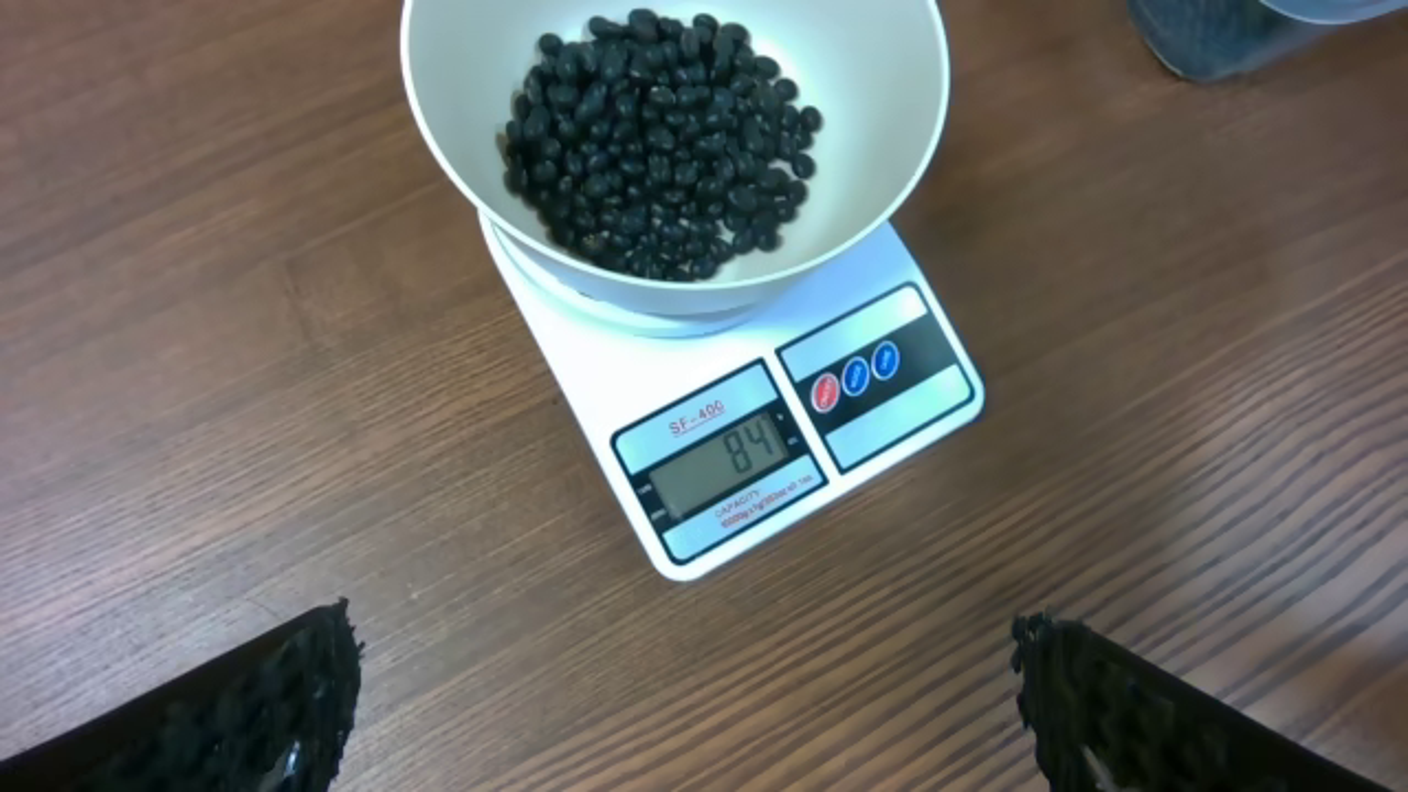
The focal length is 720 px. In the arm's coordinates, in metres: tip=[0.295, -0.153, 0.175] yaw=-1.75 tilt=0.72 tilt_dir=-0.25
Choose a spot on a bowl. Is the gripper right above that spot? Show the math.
Bowl: pixel (863, 51)
Spot straight below the gripper: (668, 610)
Offset right in the image ≈ 0.064 m
Offset up in the image ≈ 0.200 m
Image right, in the arm's axes = (cos(yaw), sin(yaw)) = (cos(-1.75), sin(-1.75)) = (-0.178, -0.984)
Image up, in the arm's axes = (-sin(yaw), cos(yaw)) = (0.984, -0.178)
Move = offset right * image right + offset up * image up = 0.064 * (-0.178, -0.984) + 0.200 * (0.984, -0.178) = (0.185, -0.099) m
Goal = tip + move = (0.295, -0.153) + (0.185, -0.099) = (0.480, -0.252) m
Length of the move = sqrt(0.185^2 + (-0.099)^2) = 0.210 m
Lined up (within 0.02 m)? 0.210 >= 0.02, so no
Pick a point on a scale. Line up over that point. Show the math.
Scale: pixel (751, 408)
Spot straight below the gripper: (668, 610)
Offset right in the image ≈ 0.029 m
Offset up in the image ≈ 0.076 m
Image right, in the arm's axes = (cos(yaw), sin(yaw)) = (cos(-1.75), sin(-1.75)) = (-0.178, -0.984)
Image up, in the arm's axes = (-sin(yaw), cos(yaw)) = (0.984, -0.178)
Move = offset right * image right + offset up * image up = 0.029 * (-0.178, -0.984) + 0.076 * (0.984, -0.178) = (0.070, -0.042) m
Goal = tip + move = (0.295, -0.153) + (0.070, -0.042) = (0.365, -0.195) m
Length of the move = sqrt(0.070^2 + (-0.042)^2) = 0.082 m
Lined up before the move (within 0.02 m)? 0.082 >= 0.02, so no
